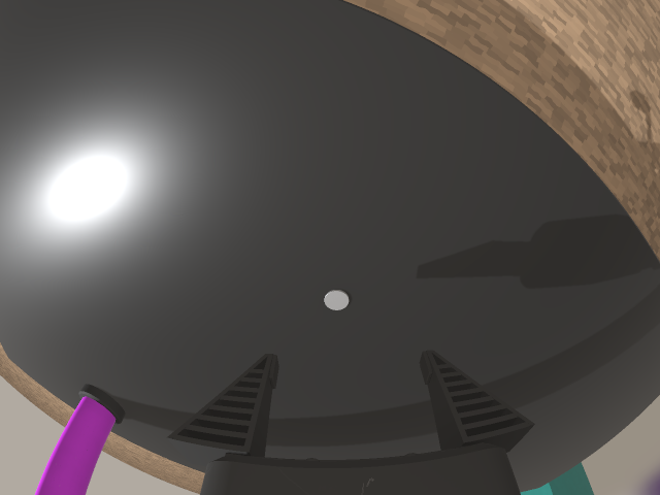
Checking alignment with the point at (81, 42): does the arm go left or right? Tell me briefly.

Pretty sure it's left.

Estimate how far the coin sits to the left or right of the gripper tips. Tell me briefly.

0.6 centimetres left.

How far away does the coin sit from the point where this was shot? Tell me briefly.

It's 22.0 centimetres away.

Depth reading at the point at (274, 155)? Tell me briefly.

Around 17.4 centimetres.

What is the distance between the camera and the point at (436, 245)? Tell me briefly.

That's 19.9 centimetres.

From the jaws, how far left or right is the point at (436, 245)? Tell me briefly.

From here, 6.5 centimetres right.

